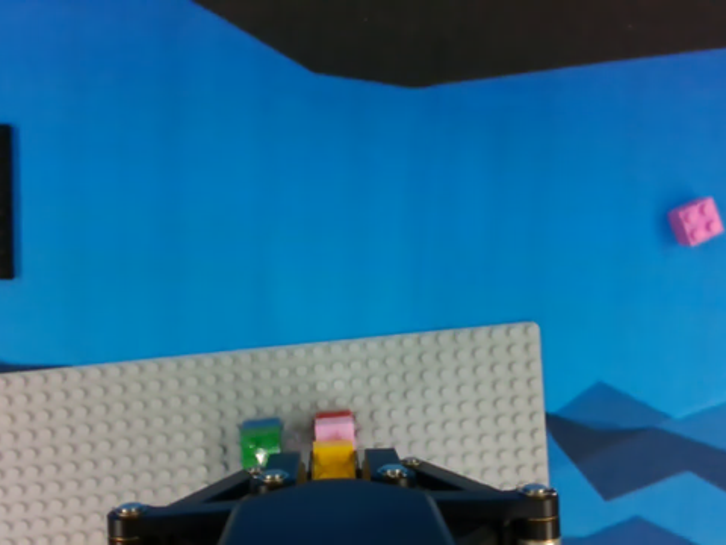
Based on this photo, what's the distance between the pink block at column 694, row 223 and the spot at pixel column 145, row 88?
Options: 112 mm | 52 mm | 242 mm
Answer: 242 mm
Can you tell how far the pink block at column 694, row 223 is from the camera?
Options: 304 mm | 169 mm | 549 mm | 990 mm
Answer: 304 mm
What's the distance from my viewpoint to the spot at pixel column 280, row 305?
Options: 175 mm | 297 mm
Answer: 297 mm
